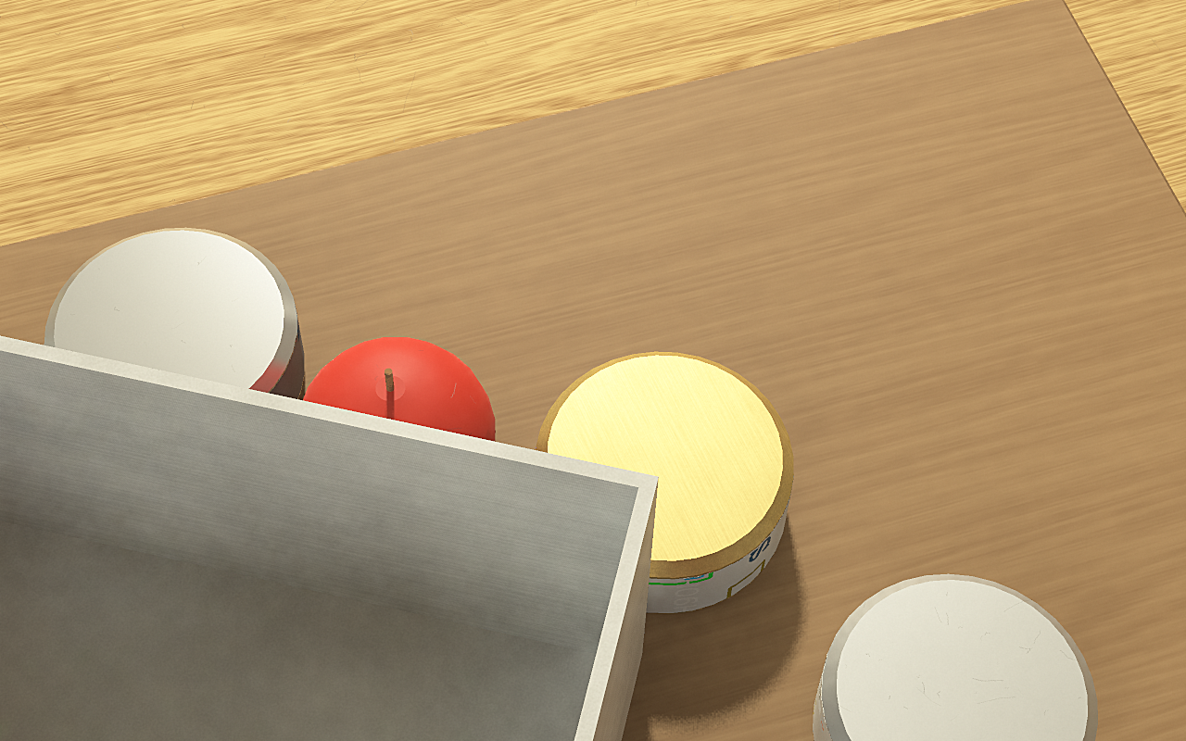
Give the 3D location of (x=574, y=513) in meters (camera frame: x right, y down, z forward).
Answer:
(-0.005, 0.041, 0.612)

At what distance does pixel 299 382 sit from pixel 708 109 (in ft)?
0.64

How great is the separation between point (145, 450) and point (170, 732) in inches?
3.77

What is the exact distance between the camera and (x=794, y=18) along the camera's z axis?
178.7cm

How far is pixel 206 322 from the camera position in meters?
0.72

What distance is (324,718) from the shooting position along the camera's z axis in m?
0.68

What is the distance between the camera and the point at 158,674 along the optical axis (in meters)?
0.68

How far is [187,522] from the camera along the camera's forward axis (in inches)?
26.73

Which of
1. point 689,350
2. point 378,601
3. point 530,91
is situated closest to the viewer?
point 378,601

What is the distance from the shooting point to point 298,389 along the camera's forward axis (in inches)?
28.96

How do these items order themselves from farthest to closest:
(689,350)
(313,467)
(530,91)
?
(530,91), (689,350), (313,467)

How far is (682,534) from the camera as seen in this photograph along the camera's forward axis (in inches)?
26.69

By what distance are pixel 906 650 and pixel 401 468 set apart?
16.9cm

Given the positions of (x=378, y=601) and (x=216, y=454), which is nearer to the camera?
(x=216, y=454)

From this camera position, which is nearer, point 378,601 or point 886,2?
point 378,601

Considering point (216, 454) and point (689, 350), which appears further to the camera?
point (689, 350)

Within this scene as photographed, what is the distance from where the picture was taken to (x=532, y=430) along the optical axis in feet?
2.42

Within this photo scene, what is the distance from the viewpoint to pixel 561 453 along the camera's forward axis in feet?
2.27

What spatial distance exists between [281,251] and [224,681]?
6.72 inches

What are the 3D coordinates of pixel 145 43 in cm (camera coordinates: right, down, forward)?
(-37.1, -27.1, 176.0)

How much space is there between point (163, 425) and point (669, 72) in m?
1.17

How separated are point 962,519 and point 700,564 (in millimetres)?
104

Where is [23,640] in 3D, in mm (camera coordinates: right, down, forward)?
(-185, 88, 689)
